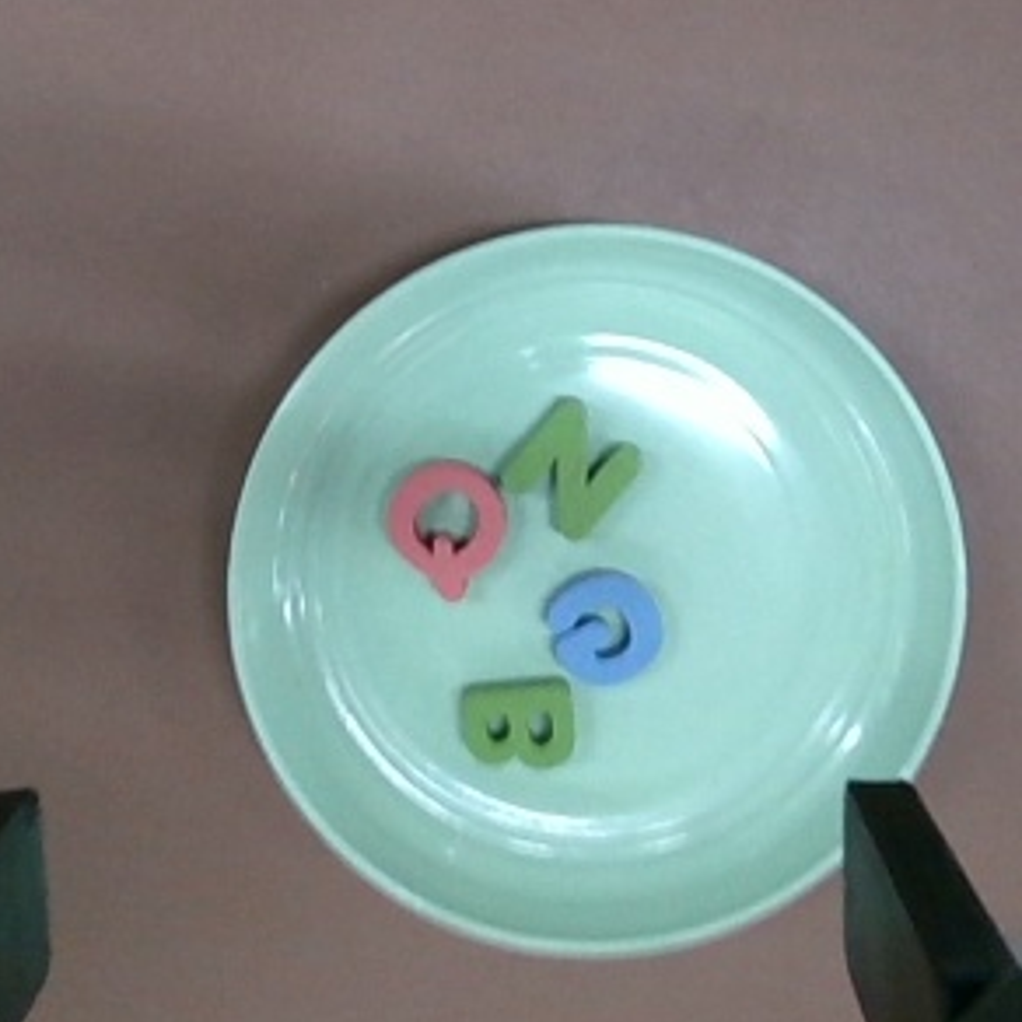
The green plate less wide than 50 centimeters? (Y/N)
Y.
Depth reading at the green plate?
Around 38.1 centimeters.
